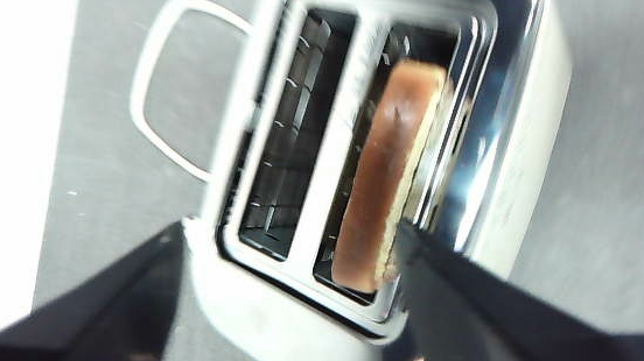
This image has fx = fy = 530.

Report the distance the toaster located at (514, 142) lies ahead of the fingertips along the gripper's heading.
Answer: About 12.5 cm, forward only.
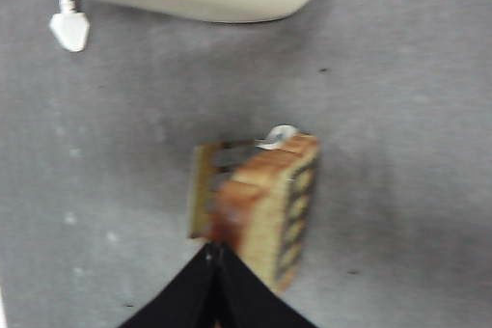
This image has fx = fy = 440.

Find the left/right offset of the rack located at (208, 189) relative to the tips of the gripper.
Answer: Estimate: 0.5 cm to the left.
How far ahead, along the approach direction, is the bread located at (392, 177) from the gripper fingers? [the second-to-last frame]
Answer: That'd be 9.6 cm.
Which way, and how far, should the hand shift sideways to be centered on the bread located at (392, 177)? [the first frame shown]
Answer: Looks like 4.5 cm to the right.
